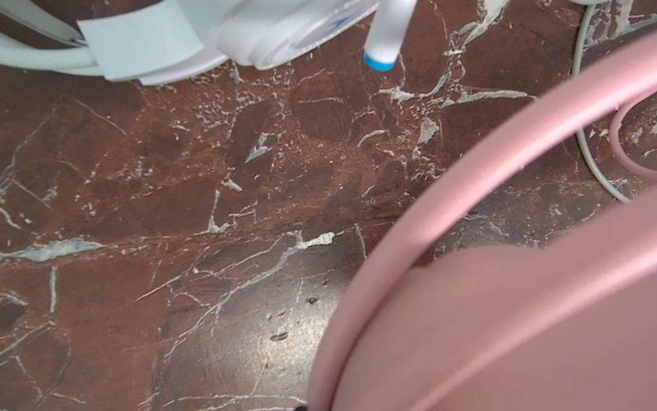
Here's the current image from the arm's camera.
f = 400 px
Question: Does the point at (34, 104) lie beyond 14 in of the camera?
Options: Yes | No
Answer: No

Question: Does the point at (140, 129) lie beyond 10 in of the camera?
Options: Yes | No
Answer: No

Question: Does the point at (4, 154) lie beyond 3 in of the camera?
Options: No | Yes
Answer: Yes

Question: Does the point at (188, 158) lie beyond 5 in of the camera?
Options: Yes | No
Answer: Yes

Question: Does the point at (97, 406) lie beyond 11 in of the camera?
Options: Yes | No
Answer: No

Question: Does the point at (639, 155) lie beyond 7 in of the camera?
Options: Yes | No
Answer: Yes

